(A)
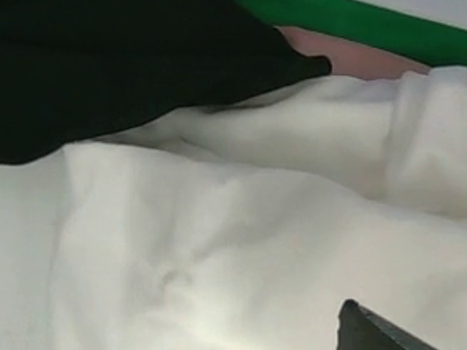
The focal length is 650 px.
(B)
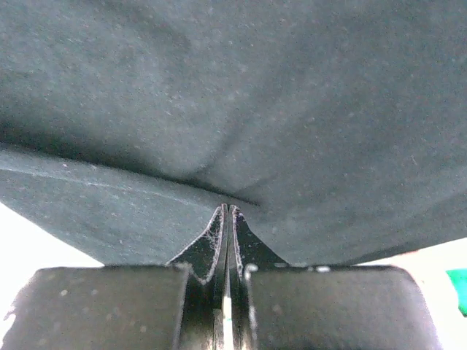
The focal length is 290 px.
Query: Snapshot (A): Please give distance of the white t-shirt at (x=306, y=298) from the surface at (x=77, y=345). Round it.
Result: 10 centimetres
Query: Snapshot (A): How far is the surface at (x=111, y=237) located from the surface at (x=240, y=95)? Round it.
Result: 7 centimetres
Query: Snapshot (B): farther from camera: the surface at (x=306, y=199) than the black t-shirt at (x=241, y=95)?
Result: yes
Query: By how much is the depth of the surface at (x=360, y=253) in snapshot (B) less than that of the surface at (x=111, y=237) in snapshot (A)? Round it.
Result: 5 centimetres
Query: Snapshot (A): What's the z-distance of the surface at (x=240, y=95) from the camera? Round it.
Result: 24 centimetres
